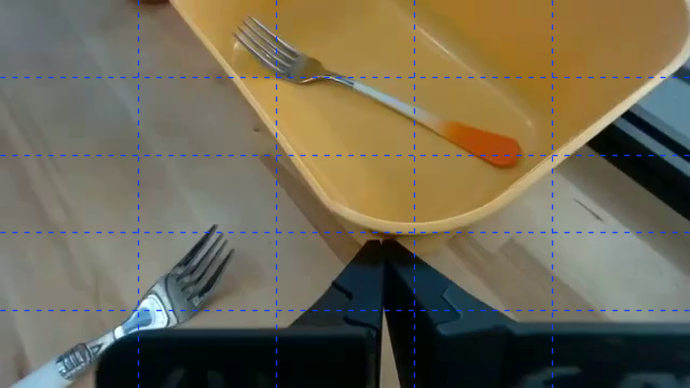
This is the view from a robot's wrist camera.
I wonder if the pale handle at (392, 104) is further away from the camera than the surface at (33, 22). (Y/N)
N.
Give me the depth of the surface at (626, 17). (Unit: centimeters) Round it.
14
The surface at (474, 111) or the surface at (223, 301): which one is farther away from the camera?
surface at (474, 111)
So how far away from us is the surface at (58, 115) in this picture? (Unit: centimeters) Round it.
21
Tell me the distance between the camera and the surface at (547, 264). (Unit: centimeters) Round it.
16
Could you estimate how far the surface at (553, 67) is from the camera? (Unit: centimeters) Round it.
17
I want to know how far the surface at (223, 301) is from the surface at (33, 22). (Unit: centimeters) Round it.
26
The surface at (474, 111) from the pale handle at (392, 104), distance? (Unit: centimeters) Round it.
5
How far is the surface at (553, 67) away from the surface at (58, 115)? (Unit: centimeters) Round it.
28
